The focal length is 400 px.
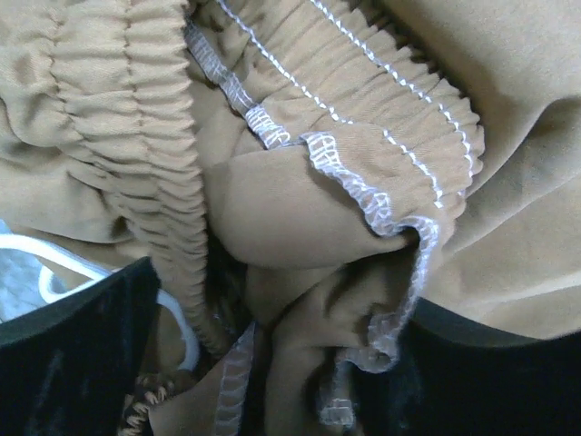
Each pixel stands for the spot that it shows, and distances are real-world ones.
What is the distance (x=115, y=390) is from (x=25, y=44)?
0.09m

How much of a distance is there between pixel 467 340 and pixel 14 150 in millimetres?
117

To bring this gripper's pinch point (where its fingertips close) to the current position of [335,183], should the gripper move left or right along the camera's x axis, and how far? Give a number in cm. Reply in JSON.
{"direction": "right", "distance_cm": 2.6}

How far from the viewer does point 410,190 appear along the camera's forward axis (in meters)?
0.09

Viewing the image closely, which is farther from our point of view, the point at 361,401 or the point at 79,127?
the point at 361,401

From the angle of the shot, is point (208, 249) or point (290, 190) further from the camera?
point (208, 249)

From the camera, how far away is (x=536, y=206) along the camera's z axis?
0.464 feet

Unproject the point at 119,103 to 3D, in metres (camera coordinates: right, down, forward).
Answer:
(-0.041, -0.027, 0.091)

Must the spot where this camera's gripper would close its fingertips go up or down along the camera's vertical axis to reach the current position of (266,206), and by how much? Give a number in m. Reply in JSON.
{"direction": "up", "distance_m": 0.021}

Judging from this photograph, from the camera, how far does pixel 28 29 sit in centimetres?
9.4

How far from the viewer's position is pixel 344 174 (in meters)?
0.09

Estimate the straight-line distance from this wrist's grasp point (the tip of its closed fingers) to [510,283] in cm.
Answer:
9.7

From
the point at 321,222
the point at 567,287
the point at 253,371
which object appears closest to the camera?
the point at 321,222

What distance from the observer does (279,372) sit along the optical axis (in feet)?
0.34

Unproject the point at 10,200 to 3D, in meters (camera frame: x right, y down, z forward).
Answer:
(-0.080, -0.005, 0.106)

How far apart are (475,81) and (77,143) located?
0.10m

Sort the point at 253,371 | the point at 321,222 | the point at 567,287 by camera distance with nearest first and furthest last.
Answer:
the point at 321,222, the point at 253,371, the point at 567,287

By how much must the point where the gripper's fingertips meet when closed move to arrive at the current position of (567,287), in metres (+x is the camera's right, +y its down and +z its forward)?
(0.123, 0.009, 0.010)

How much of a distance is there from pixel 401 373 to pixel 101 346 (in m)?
0.07

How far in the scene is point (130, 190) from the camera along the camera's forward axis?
9.9cm

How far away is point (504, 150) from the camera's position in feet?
0.36

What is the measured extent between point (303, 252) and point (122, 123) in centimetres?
5.3

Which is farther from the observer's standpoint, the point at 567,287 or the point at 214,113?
the point at 567,287

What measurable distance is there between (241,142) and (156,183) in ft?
0.08

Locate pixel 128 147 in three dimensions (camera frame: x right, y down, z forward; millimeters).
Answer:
(-40, -17, 93)

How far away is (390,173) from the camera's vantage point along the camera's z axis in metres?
0.09

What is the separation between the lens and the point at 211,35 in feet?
0.34
